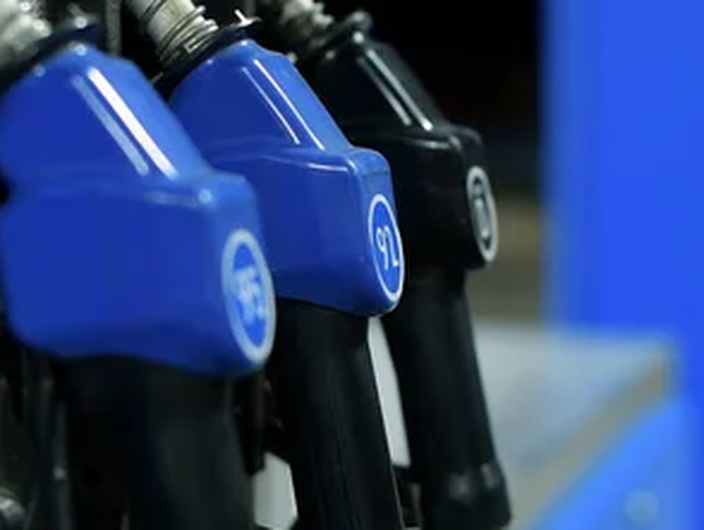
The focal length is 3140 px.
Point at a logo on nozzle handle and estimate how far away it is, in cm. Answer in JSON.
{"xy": [250, 296], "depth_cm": 122.4}
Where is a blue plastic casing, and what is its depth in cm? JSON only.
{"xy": [123, 226], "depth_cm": 120.4}
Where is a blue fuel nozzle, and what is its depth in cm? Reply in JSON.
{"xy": [271, 147], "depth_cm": 134.5}
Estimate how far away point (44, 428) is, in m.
1.31
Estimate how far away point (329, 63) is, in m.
1.55
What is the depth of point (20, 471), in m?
1.37
